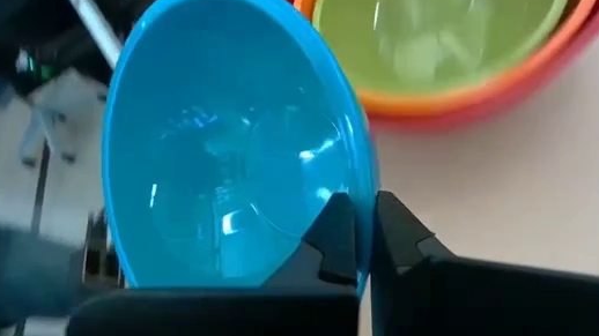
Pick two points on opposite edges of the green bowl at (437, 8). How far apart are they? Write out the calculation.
Actual size ≈ 19.0 cm
Opposite edges: (313, 16), (560, 16)
Apparent size = 560 − 313 = 247 px
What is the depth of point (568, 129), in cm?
29.3
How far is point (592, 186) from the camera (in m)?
0.27
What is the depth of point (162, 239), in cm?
17.6
